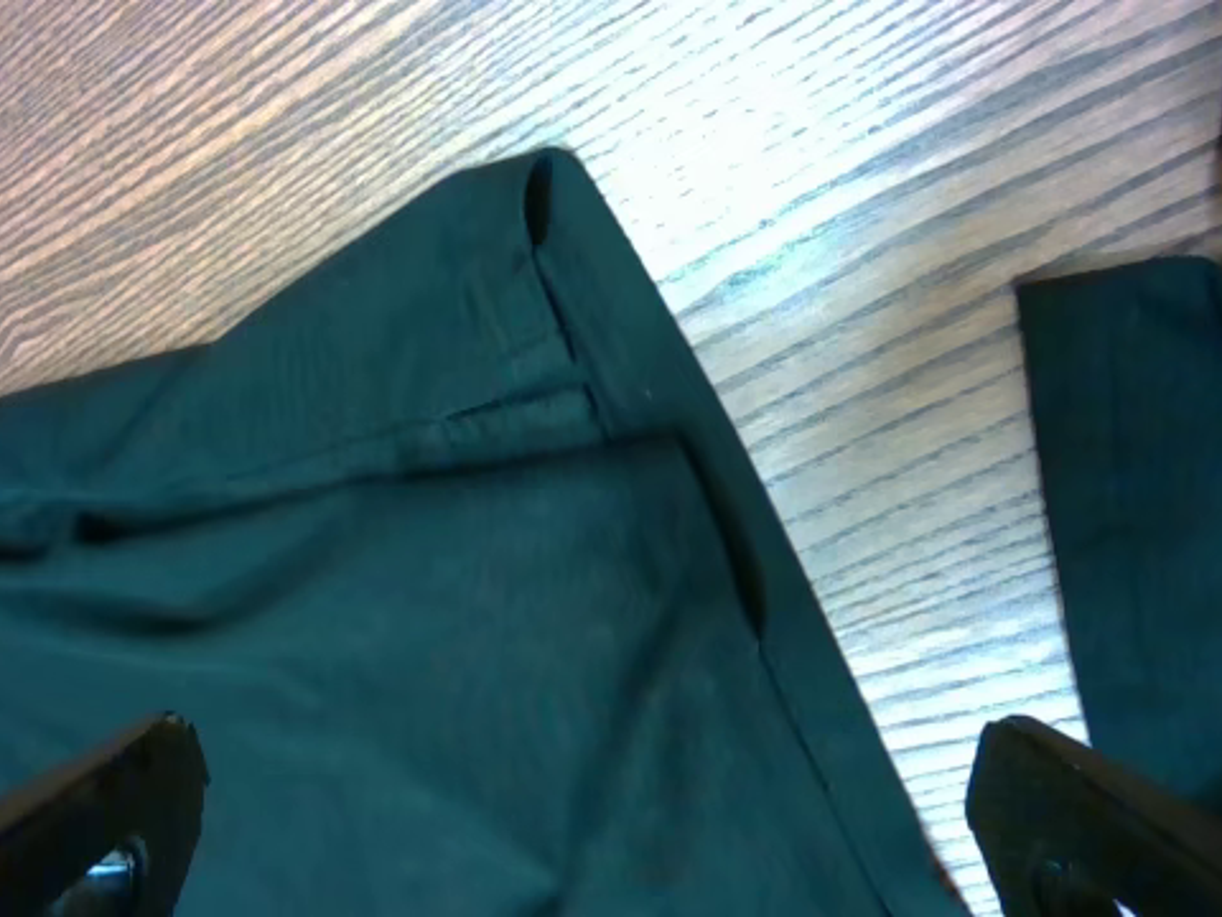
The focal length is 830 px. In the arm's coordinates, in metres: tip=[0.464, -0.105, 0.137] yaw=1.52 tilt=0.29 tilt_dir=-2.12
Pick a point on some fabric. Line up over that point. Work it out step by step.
Fabric: pixel (380, 533)
Going straight down, the gripper lands at: (721, 441)
Gap right in the image ≈ -0.104 m
Gap up in the image ≈ -0.038 m
Image right, in the arm's axes = (cos(yaw), sin(yaw)) = (cos(1.52), sin(1.52)) = (0.051, 0.999)
Image up, in the arm's axes = (-sin(yaw), cos(yaw)) = (-0.999, 0.051)
Move = gap right × image right + gap up × image up = -0.104 × (0.051, 0.999) + (-0.038) × (-0.999, 0.051) = (0.033, -0.106) m
Goal = tip + move = (0.464, -0.105) + (0.033, -0.106) = (0.497, -0.211) m
Distance to move = √(0.033² + (-0.106)²) = 0.111 m
Already lined up (within 0.02 m)? 0.111 ≥ 0.02, so no
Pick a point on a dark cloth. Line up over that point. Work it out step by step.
Dark cloth: pixel (1218, 383)
Going straight down, the gripper lands at: (721, 441)
Gap right in the image ≈ 0.112 m
Gap up in the image ≈ 0.024 m
Image right, in the arm's axes = (cos(yaw), sin(yaw)) = (cos(1.52), sin(1.52)) = (0.051, 0.999)
Image up, in the arm's axes = (-sin(yaw), cos(yaw)) = (-0.999, 0.051)
Move = gap right × image right + gap up × image up = 0.112 × (0.051, 0.999) + 0.024 × (-0.999, 0.051) = (-0.018, 0.113) m
Goal = tip + move = (0.464, -0.105) + (-0.018, 0.113) = (0.446, 0.008) m
Distance to move = √((-0.018)² + 0.113²) = 0.114 m
Already lined up (within 0.02 m)? 0.114 ≥ 0.02, so no
